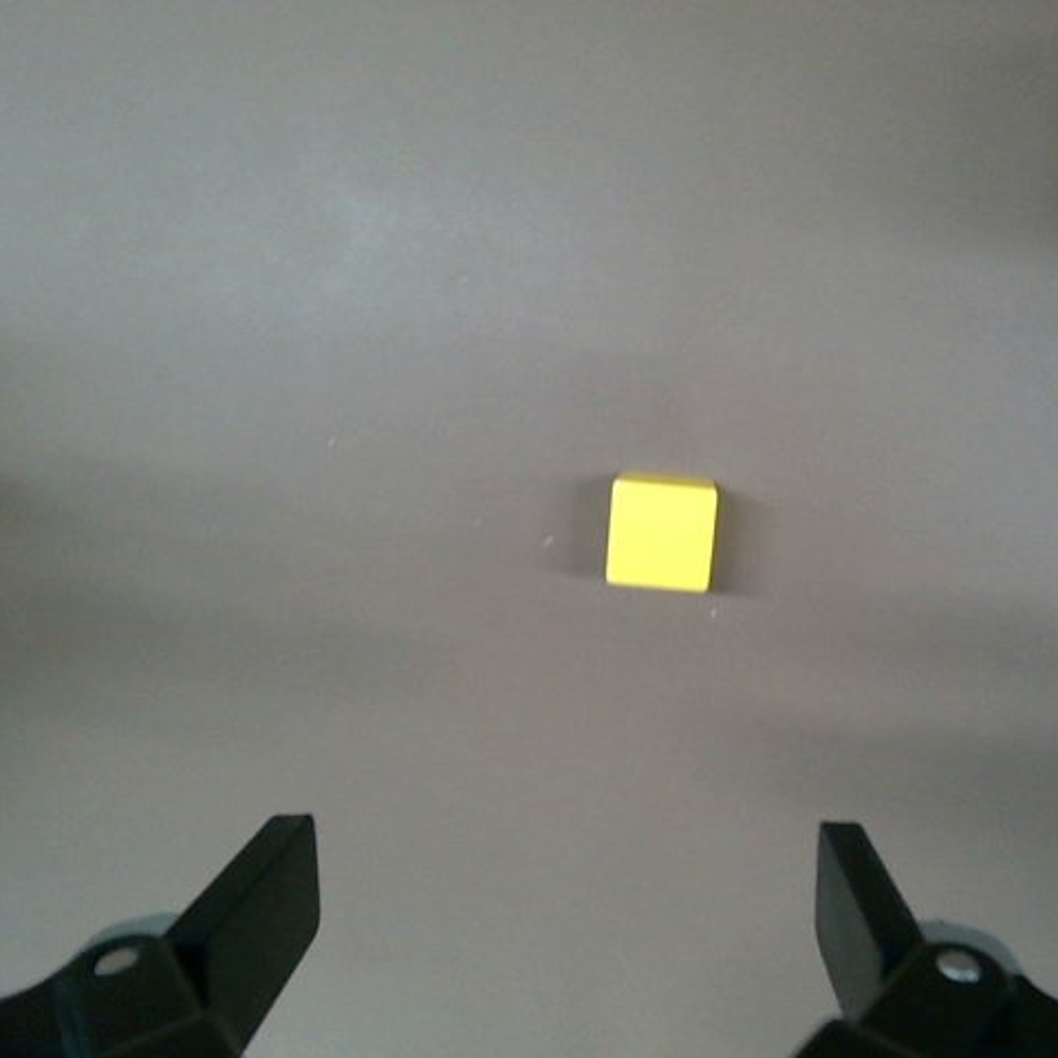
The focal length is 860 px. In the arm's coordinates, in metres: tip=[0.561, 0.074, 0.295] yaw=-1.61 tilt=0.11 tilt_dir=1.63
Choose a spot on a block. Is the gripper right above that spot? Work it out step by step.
Block: pixel (662, 536)
Where the gripper would land: (661, 589)
Error right in the picture: about 0.001 m
Error up in the picture: about 0.026 m
Picture right, in the arm's axes = (cos(yaw), sin(yaw)) = (cos(-1.61), sin(-1.61)) = (-0.039, -0.999)
Picture up, in the arm's axes = (-sin(yaw), cos(yaw)) = (0.999, -0.039)
Move = error right * picture right + error up * picture up = 0.001 * (-0.039, -0.999) + 0.026 * (0.999, -0.039) = (0.026, -0.002) m
Goal = tip + move = (0.561, 0.074) + (0.026, -0.002) = (0.587, 0.072) m
Length of the move = sqrt(0.026^2 + (-0.002)^2) = 0.026 m
Lined up (within 0.02 m)? 0.026 >= 0.02, so no
